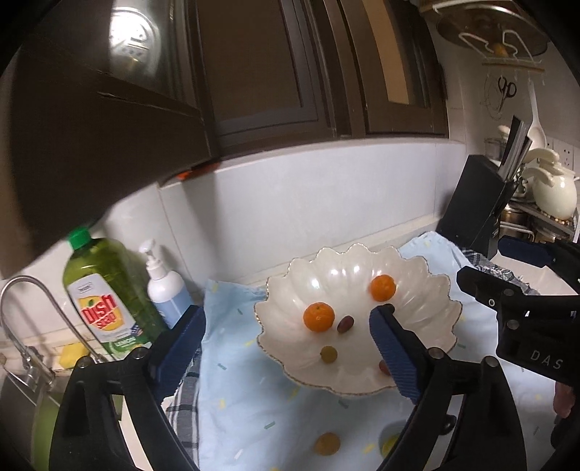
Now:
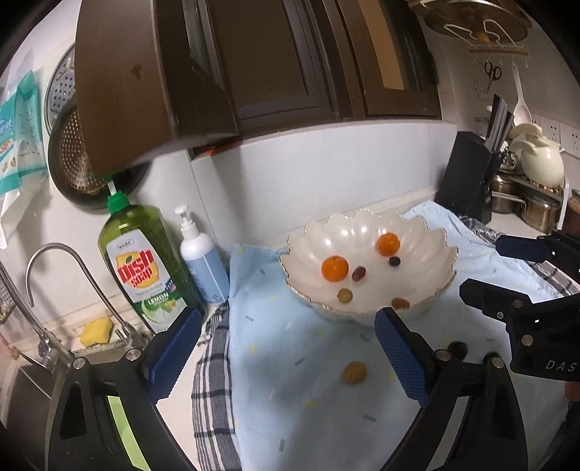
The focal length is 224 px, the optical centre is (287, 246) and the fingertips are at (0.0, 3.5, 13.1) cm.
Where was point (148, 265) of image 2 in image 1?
[111, 309]
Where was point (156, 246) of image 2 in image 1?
[117, 290]
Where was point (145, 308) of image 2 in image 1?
[114, 349]
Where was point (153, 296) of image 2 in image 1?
[119, 339]
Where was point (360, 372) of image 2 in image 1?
[332, 446]
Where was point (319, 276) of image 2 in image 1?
[300, 326]
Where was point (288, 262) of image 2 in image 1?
[265, 311]
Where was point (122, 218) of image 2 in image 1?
[84, 255]
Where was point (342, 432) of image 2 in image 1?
out of view
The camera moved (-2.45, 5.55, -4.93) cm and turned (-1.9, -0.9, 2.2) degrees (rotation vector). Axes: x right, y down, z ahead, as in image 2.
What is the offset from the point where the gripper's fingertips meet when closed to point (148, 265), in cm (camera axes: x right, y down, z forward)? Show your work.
In image 1: (111, 309)
Lens distortion: too large to triangulate
Estimated depth: about 26.3 cm
Right of the camera: about -19.1 cm
Down from the camera: about 2.5 cm
Offset = (right, down, depth) - fingertips = (-19.1, 2.5, 26.3) - (0.0, 3.5, 13.1) = (-19.1, -1.0, 13.2) cm
Would closing now pinch that exact spot? no
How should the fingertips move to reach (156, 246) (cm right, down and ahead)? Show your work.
In image 1: (117, 290)
Lens distortion: too large to triangulate
Estimated depth: about 26.7 cm
Right of the camera: about -17.9 cm
Down from the camera: about 0.0 cm
Offset = (right, down, depth) - fingertips = (-17.9, 0.0, 26.7) - (0.0, 3.5, 13.1) = (-17.9, -3.5, 13.6) cm
Would closing now pinch that exact spot? no
